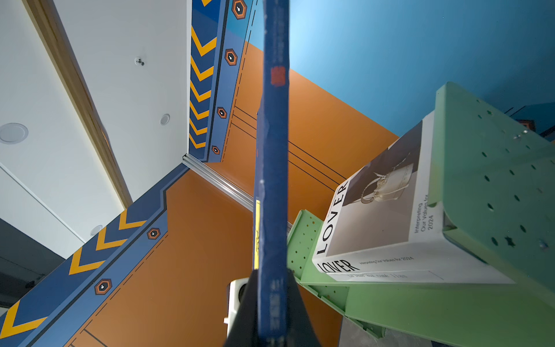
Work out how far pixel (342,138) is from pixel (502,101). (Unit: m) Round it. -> 0.32 m.
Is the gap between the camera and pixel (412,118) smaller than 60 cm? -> Yes.
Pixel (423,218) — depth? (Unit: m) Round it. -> 0.18 m.
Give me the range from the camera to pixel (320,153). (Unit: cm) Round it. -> 65 cm.
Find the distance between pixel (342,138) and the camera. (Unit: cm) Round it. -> 59 cm.
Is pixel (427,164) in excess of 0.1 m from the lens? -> Yes.
